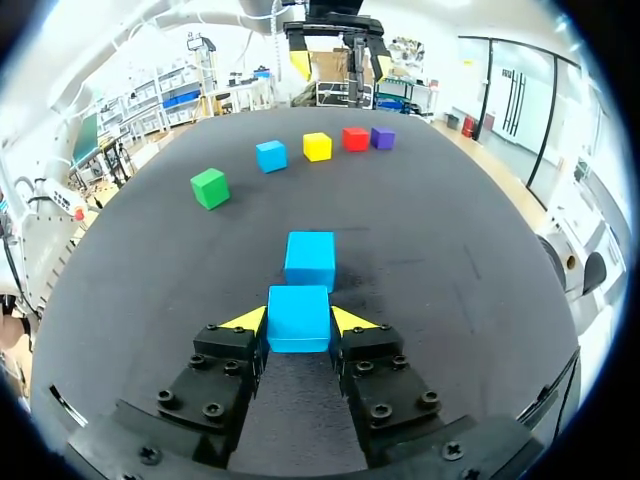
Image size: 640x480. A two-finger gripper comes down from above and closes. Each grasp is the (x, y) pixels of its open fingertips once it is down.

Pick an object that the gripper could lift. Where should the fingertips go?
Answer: [[191, 208], [231, 181]]

